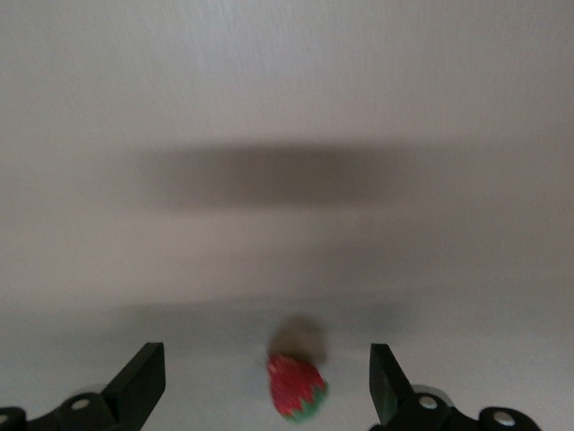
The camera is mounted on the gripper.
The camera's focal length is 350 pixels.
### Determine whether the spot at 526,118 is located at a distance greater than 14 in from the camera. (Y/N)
N

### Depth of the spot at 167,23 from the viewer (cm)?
roughly 14.0 cm

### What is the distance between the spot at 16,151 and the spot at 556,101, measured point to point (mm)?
roughly 244 mm

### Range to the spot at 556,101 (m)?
roughly 0.155 m

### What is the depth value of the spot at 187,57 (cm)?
roughly 14.5 cm

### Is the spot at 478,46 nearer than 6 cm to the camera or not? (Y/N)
N

